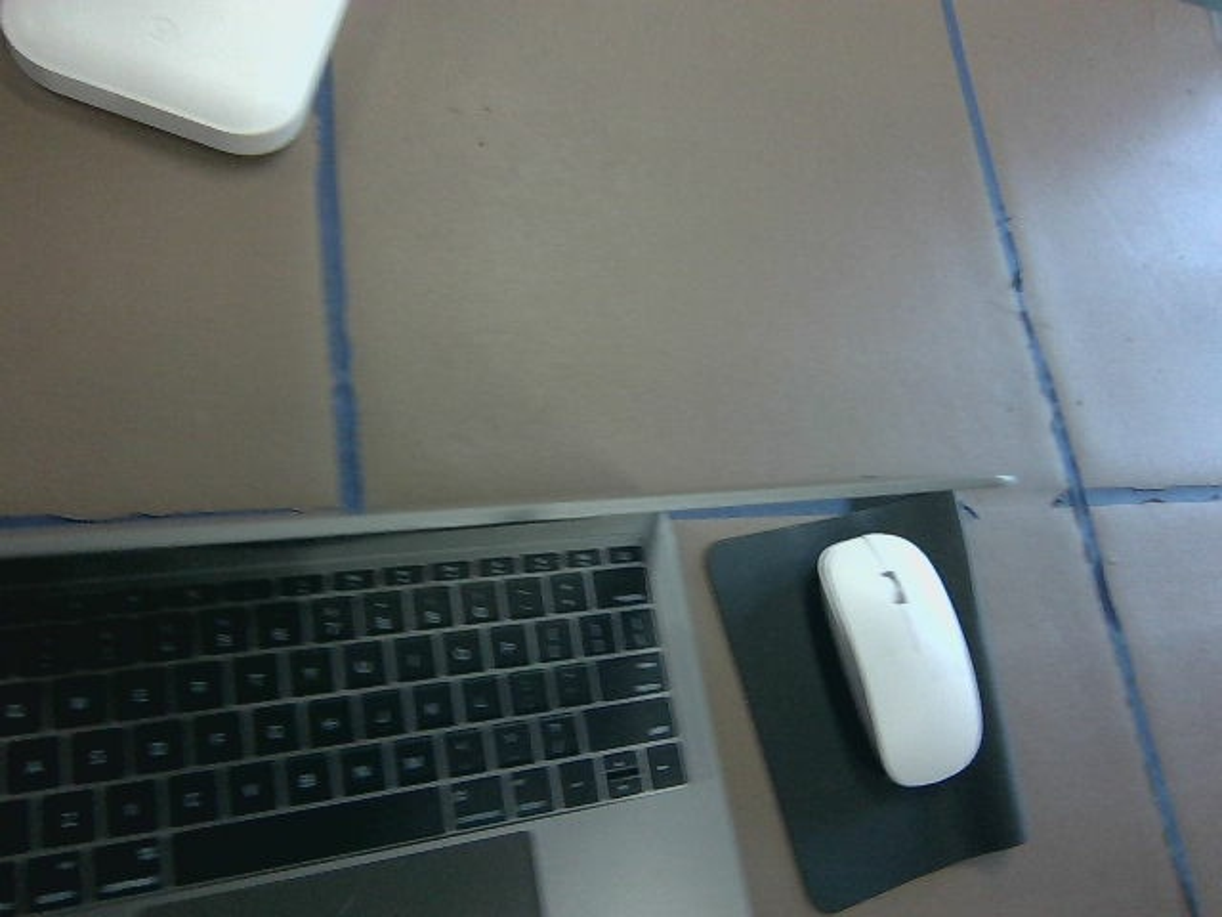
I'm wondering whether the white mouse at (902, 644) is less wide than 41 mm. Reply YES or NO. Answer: NO
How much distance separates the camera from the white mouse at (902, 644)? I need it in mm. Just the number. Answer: 395
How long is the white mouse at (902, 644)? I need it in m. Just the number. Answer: 0.113
